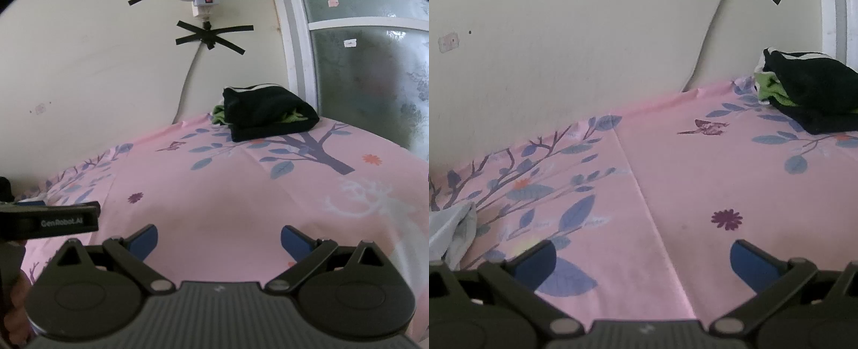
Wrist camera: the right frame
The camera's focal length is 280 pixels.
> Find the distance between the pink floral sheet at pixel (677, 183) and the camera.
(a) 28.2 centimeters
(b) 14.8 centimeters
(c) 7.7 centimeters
(a) 28.2 centimeters
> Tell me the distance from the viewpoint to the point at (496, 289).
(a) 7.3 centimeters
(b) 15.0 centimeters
(a) 7.3 centimeters
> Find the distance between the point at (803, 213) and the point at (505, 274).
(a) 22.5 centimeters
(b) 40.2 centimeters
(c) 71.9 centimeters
(a) 22.5 centimeters
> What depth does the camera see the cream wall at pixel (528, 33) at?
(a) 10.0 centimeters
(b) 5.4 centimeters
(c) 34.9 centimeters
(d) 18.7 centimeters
(c) 34.9 centimeters
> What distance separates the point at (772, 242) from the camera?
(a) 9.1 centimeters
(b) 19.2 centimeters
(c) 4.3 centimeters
(b) 19.2 centimeters
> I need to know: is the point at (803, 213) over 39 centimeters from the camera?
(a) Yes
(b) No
(b) No
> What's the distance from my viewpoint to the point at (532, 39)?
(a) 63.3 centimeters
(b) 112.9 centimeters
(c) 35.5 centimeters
(c) 35.5 centimeters
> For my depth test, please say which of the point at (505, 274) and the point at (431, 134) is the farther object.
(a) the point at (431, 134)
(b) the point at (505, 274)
(a) the point at (431, 134)
